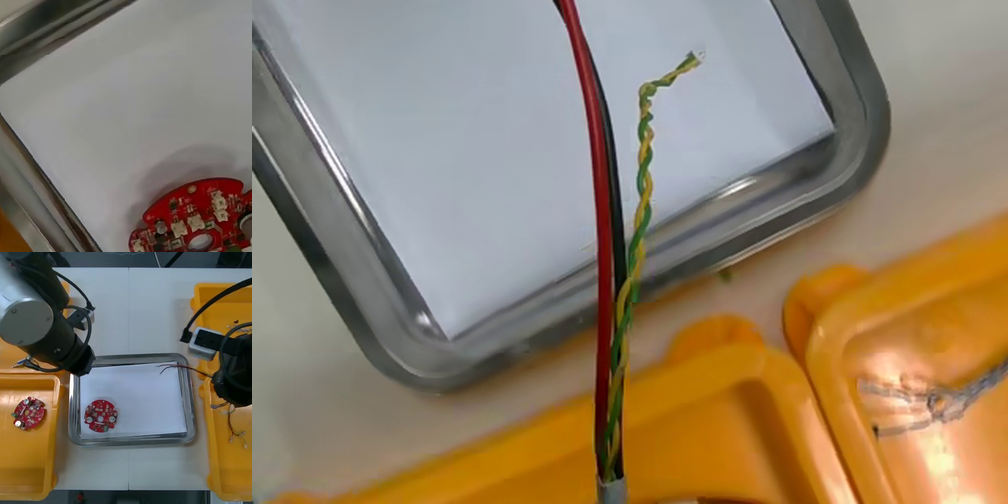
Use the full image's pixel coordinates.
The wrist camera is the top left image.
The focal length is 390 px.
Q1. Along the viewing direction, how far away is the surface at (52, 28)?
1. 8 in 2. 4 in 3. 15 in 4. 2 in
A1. 1

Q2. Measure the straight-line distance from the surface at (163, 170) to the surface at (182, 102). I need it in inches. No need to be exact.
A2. 2 in.

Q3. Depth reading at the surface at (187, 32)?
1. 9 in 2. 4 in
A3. 1

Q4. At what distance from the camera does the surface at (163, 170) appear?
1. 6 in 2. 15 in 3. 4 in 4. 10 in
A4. 4

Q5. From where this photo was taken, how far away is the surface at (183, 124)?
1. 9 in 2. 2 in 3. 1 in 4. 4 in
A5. 1

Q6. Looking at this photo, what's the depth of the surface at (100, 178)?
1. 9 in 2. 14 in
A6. 1

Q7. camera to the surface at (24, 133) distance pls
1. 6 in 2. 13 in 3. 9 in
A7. 3

